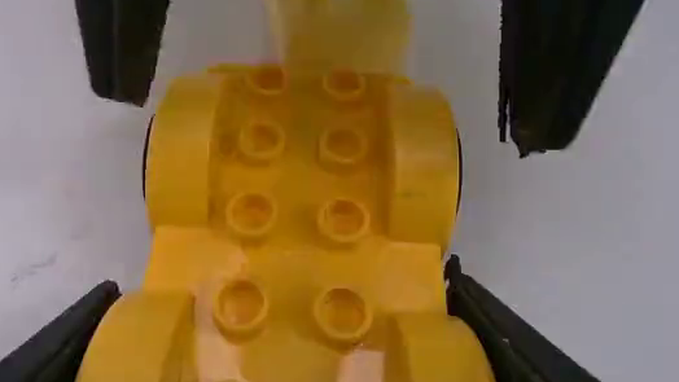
- Fingertips: closer than 30mm to the paler yellow block at (288, 308)? Return a boolean.
- true
